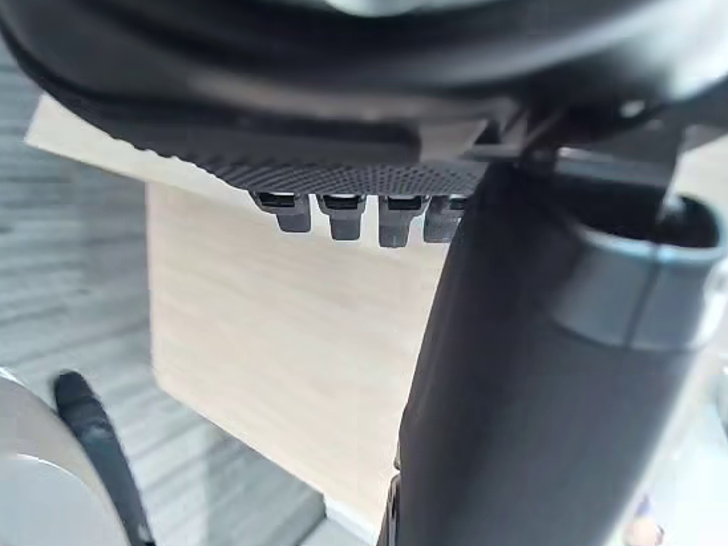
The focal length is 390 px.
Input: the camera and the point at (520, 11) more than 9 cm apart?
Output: No
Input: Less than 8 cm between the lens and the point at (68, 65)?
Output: Yes
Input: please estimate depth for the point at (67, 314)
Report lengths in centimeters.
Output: About 72.8 cm
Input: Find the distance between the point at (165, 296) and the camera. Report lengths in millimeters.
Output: About 799 mm
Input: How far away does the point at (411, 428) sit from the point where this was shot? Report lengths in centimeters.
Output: About 6.4 cm
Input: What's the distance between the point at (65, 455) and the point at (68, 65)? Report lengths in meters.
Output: About 0.243 m
